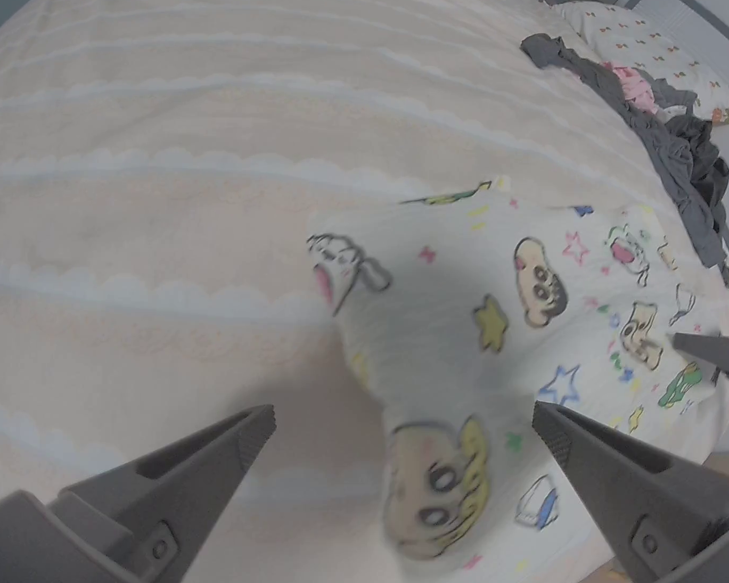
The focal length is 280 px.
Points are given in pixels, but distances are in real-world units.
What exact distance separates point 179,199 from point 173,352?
78mm

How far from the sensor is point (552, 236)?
5.34 inches

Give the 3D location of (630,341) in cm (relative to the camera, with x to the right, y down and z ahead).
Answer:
(14.6, 3.1, 11.0)

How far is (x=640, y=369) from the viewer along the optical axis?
105 mm

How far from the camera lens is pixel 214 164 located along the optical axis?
0.451 feet

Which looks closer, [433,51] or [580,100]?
[433,51]

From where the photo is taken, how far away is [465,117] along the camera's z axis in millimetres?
192

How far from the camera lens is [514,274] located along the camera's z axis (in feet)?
0.385

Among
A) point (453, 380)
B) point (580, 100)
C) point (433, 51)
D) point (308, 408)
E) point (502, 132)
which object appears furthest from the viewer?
point (580, 100)

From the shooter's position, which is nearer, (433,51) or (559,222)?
(559,222)

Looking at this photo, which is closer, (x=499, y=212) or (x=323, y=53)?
(x=499, y=212)

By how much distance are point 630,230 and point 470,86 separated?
0.646 feet

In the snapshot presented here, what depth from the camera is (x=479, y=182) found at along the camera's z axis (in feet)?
0.569

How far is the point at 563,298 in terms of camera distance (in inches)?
4.69

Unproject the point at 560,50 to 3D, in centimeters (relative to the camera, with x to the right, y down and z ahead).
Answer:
(32.5, -41.7, 29.4)

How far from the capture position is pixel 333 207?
0.145m

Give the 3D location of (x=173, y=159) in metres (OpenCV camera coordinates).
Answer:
(-0.112, -0.073, 0.133)

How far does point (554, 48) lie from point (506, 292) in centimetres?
50.3

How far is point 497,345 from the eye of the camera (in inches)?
3.91

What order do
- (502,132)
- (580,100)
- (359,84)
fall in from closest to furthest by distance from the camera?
1. (359,84)
2. (502,132)
3. (580,100)

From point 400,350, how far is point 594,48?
1.077 metres

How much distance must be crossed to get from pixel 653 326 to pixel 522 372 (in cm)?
11.5

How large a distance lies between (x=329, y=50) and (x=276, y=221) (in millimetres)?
178
